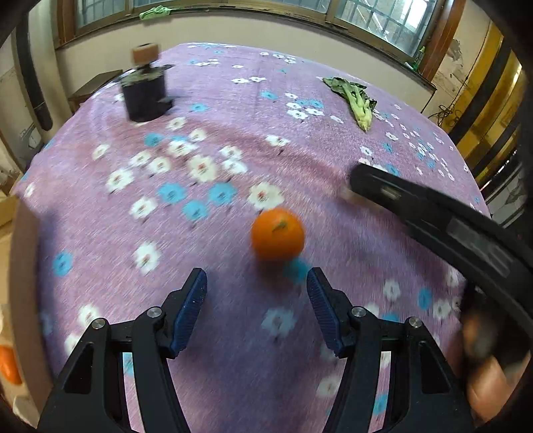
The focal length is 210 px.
the orange located at (x=277, y=234) width estimate ... 3.5 cm
farther target (the orange located at (x=277, y=234), the leafy green vegetable located at (x=355, y=98)) ... the leafy green vegetable
